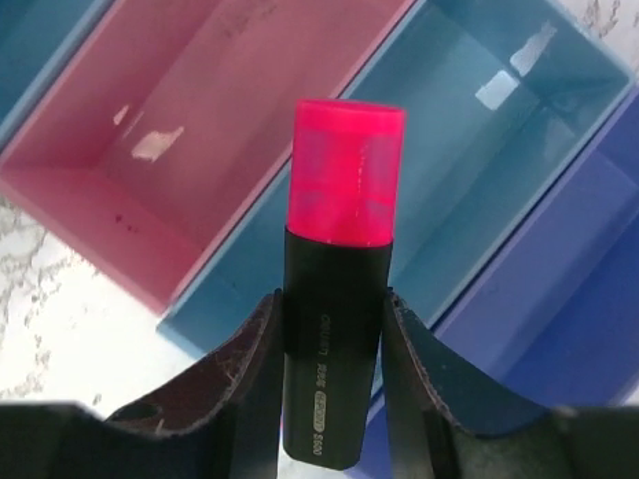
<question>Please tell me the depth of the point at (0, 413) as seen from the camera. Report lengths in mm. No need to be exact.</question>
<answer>35 millimeters</answer>
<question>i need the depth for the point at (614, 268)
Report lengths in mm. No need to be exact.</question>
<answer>239 millimeters</answer>
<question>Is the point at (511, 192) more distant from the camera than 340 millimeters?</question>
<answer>nope</answer>
